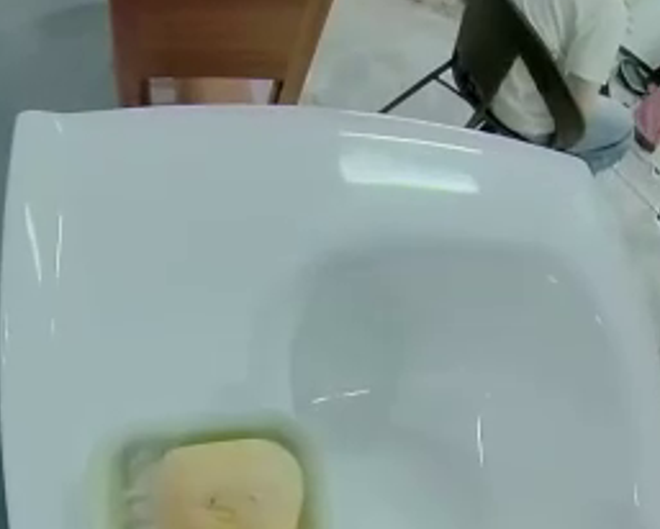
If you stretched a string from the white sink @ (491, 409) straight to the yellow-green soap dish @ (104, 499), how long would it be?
19.1 cm
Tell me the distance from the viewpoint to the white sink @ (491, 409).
19.7 cm
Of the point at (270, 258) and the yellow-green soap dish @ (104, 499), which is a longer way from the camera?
the point at (270, 258)
